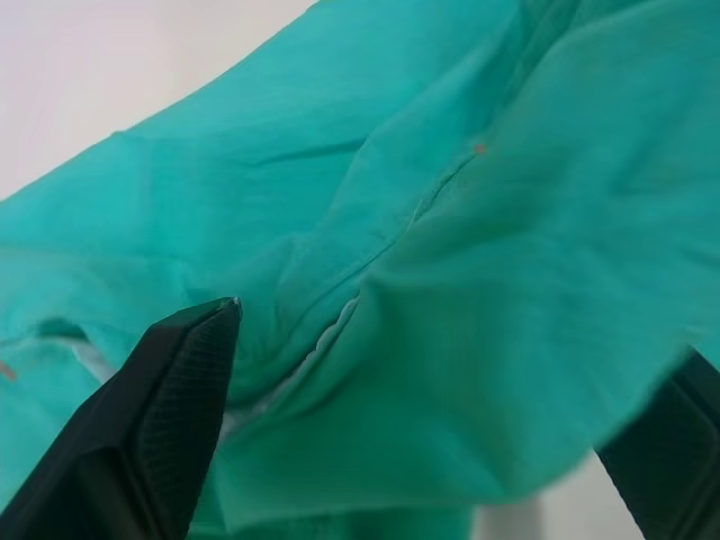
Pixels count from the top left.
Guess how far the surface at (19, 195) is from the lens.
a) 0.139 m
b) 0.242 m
a) 0.139 m

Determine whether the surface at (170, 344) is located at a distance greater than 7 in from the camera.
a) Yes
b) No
b) No

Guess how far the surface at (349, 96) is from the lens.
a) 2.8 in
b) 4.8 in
b) 4.8 in

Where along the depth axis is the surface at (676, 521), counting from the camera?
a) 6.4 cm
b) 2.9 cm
a) 6.4 cm

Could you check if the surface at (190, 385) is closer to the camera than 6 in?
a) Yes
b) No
a) Yes

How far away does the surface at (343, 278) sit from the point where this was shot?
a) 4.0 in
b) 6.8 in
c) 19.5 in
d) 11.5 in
a) 4.0 in

